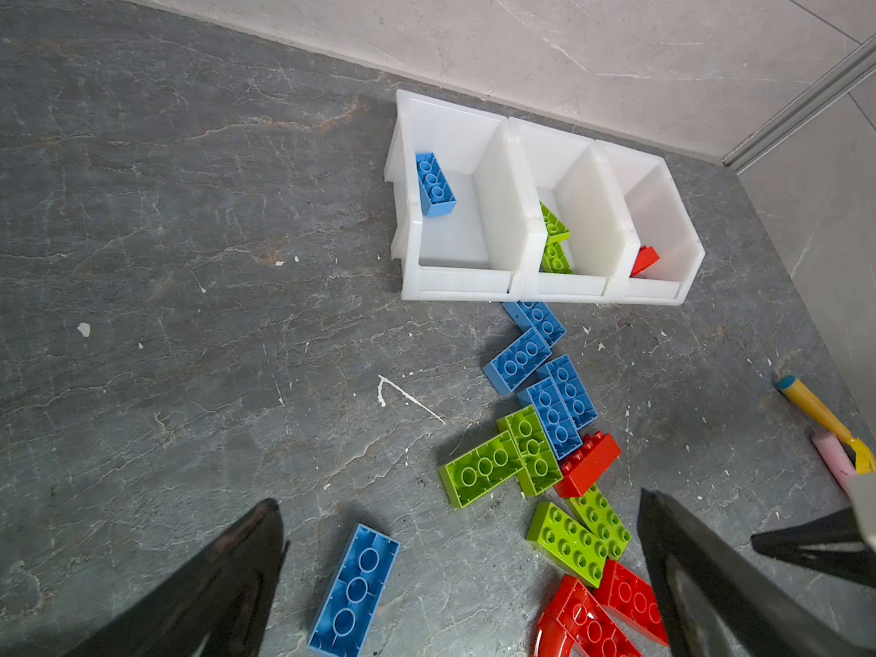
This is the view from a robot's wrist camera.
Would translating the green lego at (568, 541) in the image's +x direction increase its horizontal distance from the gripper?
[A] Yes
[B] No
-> [A]
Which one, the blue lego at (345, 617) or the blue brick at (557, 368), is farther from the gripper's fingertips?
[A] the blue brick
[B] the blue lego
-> [A]
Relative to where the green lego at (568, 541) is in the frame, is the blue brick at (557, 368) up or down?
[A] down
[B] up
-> [B]
